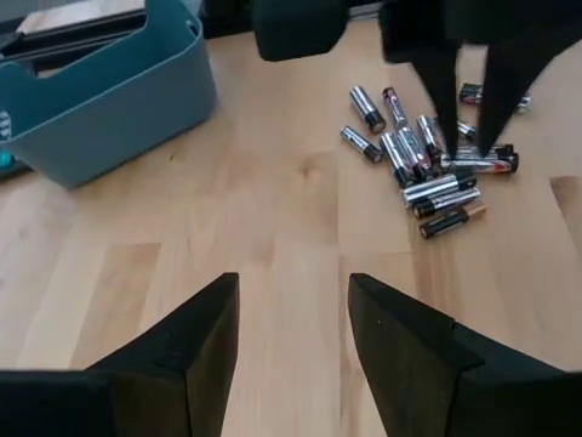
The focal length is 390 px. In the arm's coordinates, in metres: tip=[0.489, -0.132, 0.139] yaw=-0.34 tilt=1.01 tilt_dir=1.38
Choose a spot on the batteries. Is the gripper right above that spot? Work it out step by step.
Batteries: pixel (432, 153)
Where the gripper would land: (342, 405)
Gap right in the image ~ 0.086 m
Gap up in the image ~ 0.162 m
Image right, in the arm's axes = (cos(yaw), sin(yaw)) = (cos(-0.34), sin(-0.34)) = (0.943, -0.333)
Image up, in the arm's axes = (-sin(yaw), cos(yaw)) = (0.333, 0.943)
Move = gap right * image right + gap up * image up = 0.086 * (0.943, -0.333) + 0.162 * (0.333, 0.943) = (0.135, 0.124) m
New position = tip + move = (0.489, -0.132) + (0.135, 0.124) = (0.624, -0.008) m
Length of the move = sqrt(0.135**2 + 0.124**2) = 0.183 m
Lined up (within 0.02 m)? 0.183 >= 0.02, so no
